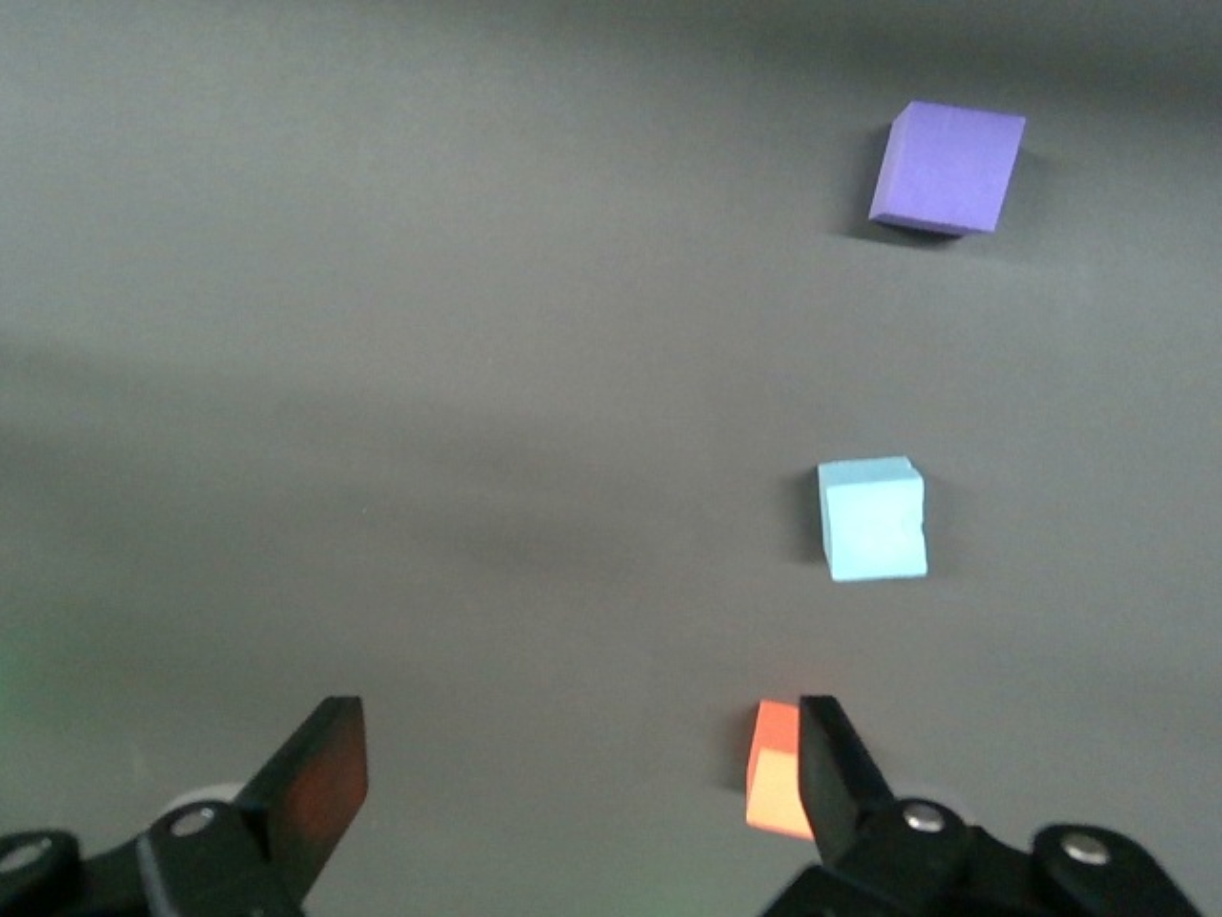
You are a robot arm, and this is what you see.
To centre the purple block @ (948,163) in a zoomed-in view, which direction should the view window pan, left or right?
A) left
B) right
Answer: B
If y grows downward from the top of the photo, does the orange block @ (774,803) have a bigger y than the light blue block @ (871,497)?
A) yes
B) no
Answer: A
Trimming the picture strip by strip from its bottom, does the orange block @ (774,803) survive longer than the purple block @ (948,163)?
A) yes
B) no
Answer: B
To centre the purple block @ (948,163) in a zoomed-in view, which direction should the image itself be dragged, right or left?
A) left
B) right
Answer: A
